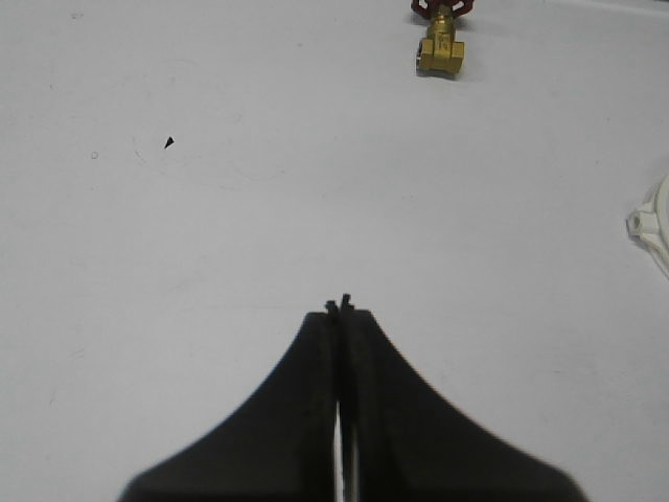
estimated depth of the surface at x=325, y=380: 9.0 cm
the surface at x=212, y=205 depth from viewpoint: 35.2 cm
the surface at x=107, y=94 to the surface at x=325, y=380 dist: 36.5 cm
